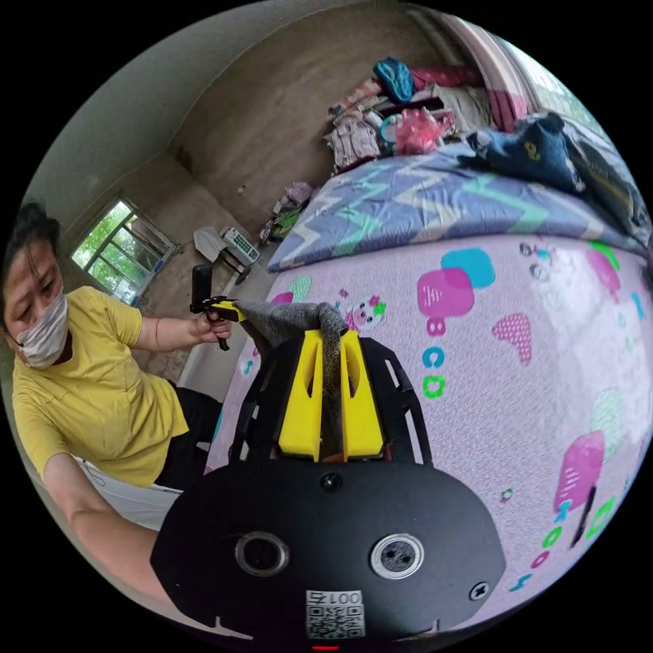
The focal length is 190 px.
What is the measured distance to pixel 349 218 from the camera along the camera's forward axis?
639 millimetres

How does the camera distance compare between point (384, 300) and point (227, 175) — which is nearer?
point (384, 300)

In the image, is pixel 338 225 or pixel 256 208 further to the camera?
pixel 256 208

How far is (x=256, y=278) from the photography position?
2801mm

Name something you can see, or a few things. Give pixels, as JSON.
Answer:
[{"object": "jeans", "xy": [292, 319]}]

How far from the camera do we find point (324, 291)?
1.910 feet

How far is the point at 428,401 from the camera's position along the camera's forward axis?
0.962ft

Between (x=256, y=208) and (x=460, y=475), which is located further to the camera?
(x=256, y=208)

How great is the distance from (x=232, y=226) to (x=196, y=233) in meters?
1.005

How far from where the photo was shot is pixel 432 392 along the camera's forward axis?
0.971 feet

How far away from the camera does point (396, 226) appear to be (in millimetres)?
484

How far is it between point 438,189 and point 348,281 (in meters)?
0.469

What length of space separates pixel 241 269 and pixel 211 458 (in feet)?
11.273

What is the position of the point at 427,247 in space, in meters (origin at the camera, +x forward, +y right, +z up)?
(0.452, 0.270, 0.235)

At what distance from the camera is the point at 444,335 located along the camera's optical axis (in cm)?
33.0

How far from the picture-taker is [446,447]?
9.45 inches

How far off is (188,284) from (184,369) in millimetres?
1340

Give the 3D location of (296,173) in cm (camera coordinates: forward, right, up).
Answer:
(221.5, -47.8, 235.1)
